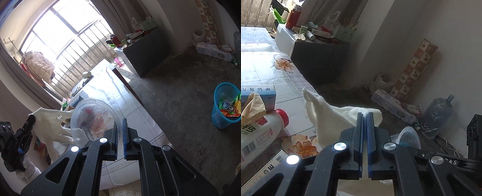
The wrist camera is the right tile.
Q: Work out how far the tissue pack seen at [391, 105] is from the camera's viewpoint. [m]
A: Estimated at 1.485 metres.
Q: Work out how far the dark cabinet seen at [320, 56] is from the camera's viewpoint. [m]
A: Estimated at 1.100 metres.
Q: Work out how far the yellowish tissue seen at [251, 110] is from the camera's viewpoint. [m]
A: Estimated at 0.184 metres.
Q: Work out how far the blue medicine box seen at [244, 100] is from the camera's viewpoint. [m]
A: Estimated at 0.214 metres.
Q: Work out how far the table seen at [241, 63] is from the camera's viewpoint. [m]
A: Estimated at 0.350 metres.
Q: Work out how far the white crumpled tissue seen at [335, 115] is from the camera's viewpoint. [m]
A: Estimated at 0.130 metres.
